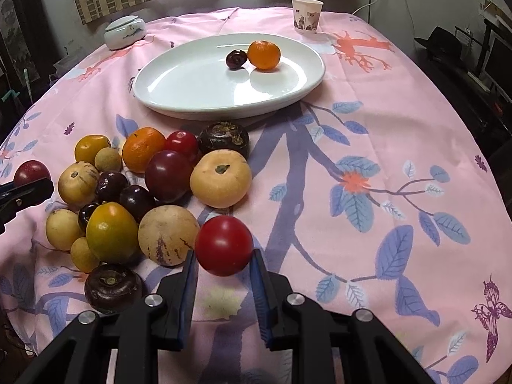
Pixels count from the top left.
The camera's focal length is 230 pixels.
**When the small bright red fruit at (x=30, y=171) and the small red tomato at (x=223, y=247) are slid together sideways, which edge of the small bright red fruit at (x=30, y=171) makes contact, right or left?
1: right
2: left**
1

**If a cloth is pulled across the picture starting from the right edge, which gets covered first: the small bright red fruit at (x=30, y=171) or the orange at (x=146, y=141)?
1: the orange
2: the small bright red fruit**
1

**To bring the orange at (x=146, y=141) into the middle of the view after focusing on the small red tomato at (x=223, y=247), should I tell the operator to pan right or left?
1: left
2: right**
1

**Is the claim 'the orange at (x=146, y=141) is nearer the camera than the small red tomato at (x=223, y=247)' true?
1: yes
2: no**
2

